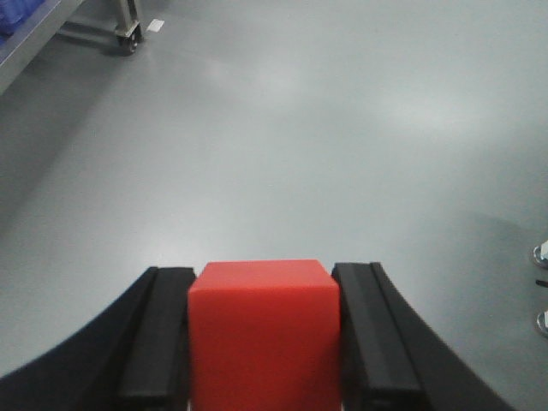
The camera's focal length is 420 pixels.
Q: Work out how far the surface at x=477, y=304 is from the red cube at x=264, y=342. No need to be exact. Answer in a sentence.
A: The surface at x=477, y=304 and the red cube at x=264, y=342 sit about 48 inches from each other.
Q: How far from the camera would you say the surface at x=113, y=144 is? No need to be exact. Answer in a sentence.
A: From the lens, the surface at x=113, y=144 is about 53 inches away.
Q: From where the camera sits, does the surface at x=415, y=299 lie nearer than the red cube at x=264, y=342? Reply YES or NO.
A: NO
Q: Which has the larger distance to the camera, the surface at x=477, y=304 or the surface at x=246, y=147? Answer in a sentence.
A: In terms of distance to the camera, between the surface at x=477, y=304 and the surface at x=246, y=147 the larger belongs to the surface at x=246, y=147.
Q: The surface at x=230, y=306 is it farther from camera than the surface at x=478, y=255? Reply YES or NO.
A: NO
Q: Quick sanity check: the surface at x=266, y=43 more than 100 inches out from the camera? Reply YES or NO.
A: NO
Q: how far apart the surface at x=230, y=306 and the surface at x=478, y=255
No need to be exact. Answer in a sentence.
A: The surface at x=230, y=306 and the surface at x=478, y=255 sit about 50 inches from each other.
